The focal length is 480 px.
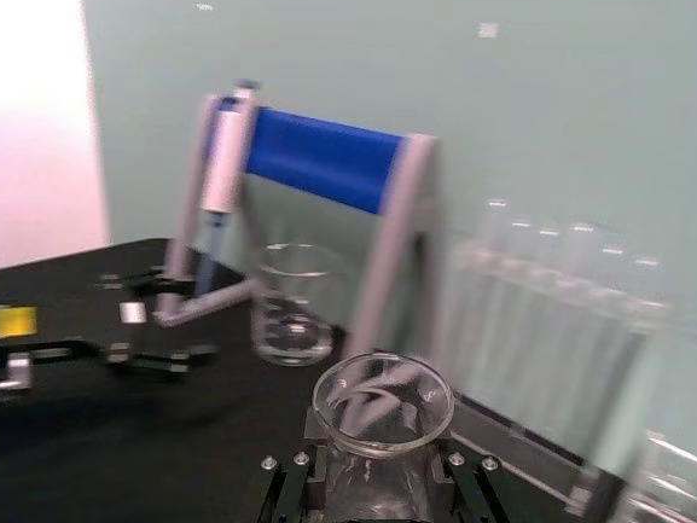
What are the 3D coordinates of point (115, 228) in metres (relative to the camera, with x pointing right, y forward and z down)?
(-0.505, 1.032, -0.070)

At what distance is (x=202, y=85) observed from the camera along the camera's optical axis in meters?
0.699

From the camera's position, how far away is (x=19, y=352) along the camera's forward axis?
0.318 metres

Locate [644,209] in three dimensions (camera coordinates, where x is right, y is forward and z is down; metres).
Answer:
(0.229, 0.364, -0.040)

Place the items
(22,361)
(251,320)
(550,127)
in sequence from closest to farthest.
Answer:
(22,361), (550,127), (251,320)

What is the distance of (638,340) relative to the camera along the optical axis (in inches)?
15.31

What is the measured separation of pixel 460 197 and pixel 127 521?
0.390 meters

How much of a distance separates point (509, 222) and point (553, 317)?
0.360 ft

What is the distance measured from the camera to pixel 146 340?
1.808 ft

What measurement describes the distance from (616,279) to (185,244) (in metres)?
0.443

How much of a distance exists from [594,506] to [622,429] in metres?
0.072

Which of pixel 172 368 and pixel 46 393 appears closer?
pixel 172 368

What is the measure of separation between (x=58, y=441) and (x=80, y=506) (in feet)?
0.253

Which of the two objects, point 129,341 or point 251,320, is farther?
point 251,320

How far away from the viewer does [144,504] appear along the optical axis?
0.351 metres

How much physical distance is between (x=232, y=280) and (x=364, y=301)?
1.183ft

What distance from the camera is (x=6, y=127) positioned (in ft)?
2.847

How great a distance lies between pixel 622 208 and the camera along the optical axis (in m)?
0.374

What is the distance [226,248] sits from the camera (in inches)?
29.65

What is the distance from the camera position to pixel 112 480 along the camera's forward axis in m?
0.367

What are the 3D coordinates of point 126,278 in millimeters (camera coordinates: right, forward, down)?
(-180, 386, 14)

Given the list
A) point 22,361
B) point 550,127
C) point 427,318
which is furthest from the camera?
point 427,318

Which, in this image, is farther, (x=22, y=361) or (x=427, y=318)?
(x=427, y=318)
